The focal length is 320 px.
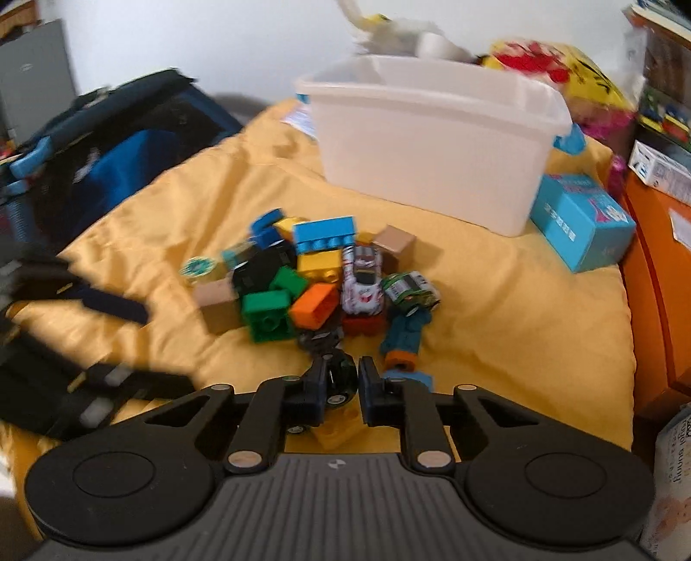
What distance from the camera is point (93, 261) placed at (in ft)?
0.992

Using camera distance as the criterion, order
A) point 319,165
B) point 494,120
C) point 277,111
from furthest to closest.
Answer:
1. point 277,111
2. point 319,165
3. point 494,120

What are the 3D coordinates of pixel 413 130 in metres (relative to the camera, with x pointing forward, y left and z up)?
(0.268, -0.065, 0.148)

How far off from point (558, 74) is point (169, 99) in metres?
0.795

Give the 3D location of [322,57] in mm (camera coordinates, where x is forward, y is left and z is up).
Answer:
(715, 56, 641)

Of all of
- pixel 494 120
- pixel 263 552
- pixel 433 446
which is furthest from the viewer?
pixel 494 120

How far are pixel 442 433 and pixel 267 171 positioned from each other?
1.336ft

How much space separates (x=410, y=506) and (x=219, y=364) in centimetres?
20.4

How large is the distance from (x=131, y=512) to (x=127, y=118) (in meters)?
0.734

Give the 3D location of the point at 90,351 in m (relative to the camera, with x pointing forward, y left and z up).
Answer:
(0.218, 0.225, -0.054)

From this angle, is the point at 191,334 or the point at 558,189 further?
the point at 558,189

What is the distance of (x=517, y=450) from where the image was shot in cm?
5.5

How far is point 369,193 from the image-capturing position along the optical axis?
1.185 feet

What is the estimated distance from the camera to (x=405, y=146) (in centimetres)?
28.8

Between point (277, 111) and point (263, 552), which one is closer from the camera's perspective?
point (263, 552)

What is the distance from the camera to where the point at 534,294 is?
24.6 centimetres

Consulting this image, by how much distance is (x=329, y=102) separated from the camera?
285 mm

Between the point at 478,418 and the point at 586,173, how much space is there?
0.380m

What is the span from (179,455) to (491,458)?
0.209 feet

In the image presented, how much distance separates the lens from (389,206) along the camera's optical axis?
346mm

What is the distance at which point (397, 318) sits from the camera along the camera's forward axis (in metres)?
0.223

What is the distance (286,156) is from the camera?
0.441 meters
